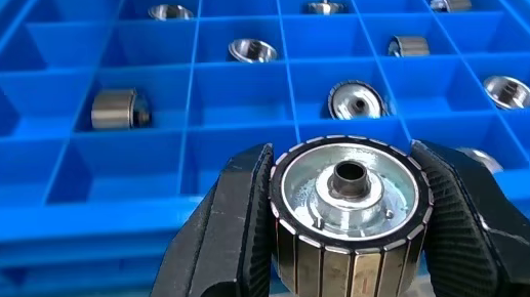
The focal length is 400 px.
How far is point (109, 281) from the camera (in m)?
0.155
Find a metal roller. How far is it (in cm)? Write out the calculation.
Pixel: (349, 224)
Edges: (276, 225), (427, 225)
Span in pixels = 427 − 276 = 151 px
Actual span ≈ 2.8 cm
Distance from the camera = focal length × actual span / span in pixels = 400 × 2.8 / 151 = 7.4 cm
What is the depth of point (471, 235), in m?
0.066
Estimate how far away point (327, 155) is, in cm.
9.0
